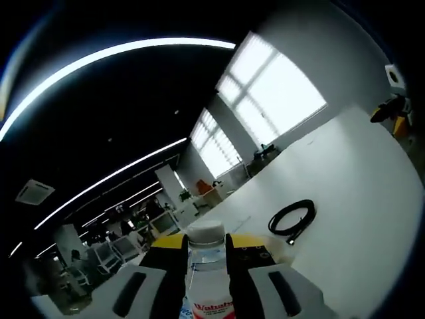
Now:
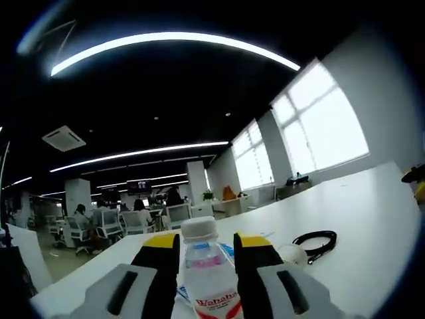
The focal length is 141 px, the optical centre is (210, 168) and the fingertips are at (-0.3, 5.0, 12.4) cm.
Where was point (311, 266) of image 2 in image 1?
[293, 247]
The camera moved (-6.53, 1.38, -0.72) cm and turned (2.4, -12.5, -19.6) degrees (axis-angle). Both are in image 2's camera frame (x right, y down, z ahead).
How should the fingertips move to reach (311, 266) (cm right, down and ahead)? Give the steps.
In image 1: (293, 247)
Lens distortion: too large to triangulate
Depth by eye ≈ 17.9 cm
Right of the camera ≈ 21.0 cm
Down from the camera ≈ 20.5 cm
Offset = (right, down, depth) - fingertips = (21.0, 20.5, 17.9) - (-0.3, 5.0, 12.4) = (21.3, 15.5, 5.5) cm
Between the fingers? no
